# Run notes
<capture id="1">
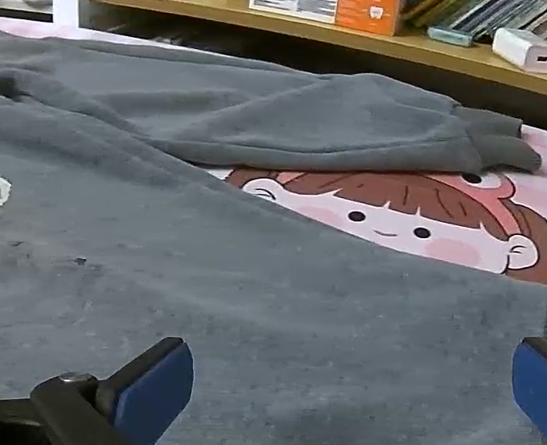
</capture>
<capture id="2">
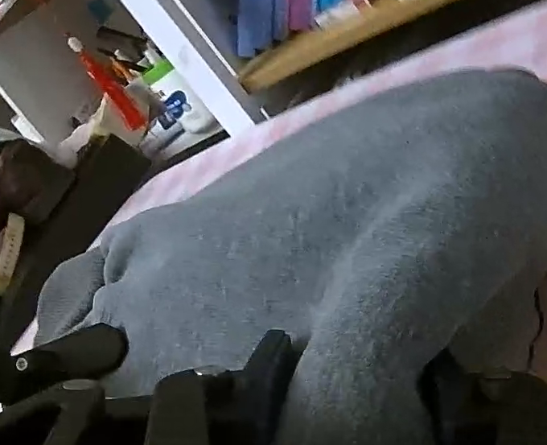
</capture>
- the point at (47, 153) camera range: 73.3 cm
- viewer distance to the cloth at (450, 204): 13.1 cm
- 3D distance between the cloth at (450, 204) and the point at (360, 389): 4.9 cm
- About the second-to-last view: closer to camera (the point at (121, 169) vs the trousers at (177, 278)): the trousers at (177, 278)
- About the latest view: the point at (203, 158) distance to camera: 63.3 cm
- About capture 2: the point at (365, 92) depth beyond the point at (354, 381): 36.7 cm
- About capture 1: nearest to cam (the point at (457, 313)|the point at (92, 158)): the point at (457, 313)
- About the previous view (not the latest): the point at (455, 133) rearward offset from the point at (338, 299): 12.6 cm
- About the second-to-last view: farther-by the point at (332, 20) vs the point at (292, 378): 32.0 cm
